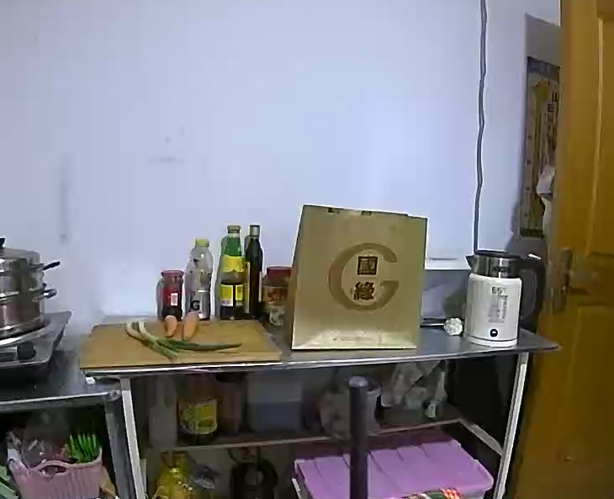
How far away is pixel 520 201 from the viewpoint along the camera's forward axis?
1743mm

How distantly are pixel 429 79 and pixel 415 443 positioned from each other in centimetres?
117.7

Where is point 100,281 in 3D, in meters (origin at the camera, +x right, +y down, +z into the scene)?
(-0.588, 0.064, 1.404)

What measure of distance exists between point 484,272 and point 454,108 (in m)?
0.660

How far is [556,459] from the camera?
143.4 centimetres

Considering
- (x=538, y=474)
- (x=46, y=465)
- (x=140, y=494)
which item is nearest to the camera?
(x=46, y=465)

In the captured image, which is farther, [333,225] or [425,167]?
[425,167]

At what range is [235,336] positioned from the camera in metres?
1.217

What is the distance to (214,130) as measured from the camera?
1458 mm

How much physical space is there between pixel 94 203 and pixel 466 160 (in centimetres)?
116.0

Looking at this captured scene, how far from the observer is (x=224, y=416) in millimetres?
1399

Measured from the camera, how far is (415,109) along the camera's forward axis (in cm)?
160.8

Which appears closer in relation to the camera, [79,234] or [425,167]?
[79,234]

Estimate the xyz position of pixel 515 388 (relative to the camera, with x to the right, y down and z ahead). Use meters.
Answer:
(0.562, 0.357, 1.280)

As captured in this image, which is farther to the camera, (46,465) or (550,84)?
(550,84)

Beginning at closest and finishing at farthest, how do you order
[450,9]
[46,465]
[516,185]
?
[46,465], [450,9], [516,185]

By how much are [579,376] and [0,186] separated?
1.825 meters

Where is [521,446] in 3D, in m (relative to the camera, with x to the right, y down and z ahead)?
(0.658, 0.580, 1.403)

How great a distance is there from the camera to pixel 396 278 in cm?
114.7

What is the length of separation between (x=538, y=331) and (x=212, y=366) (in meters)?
0.909

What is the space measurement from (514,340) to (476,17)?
1.130 m

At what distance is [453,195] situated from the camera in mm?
1674

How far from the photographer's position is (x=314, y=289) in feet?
3.689
